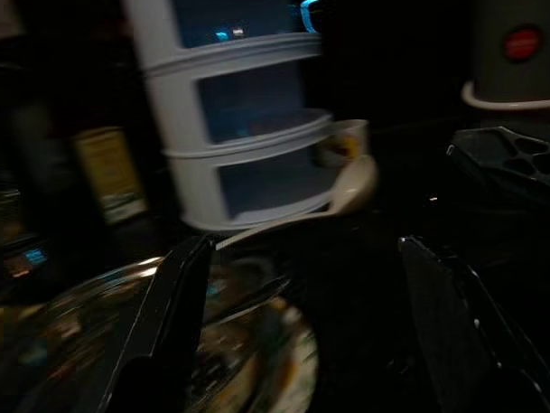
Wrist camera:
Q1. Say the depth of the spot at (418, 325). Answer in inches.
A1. That's 3.8 in.

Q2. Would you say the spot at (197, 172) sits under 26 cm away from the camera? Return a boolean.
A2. False

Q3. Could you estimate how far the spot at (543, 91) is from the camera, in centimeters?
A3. About 50.8 cm.

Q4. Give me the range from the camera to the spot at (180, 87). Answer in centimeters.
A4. I'd estimate 42.6 cm.

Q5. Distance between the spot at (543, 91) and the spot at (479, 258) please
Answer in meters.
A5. About 0.336 m.

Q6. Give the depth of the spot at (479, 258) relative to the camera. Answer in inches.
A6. 12.9 in from the camera.

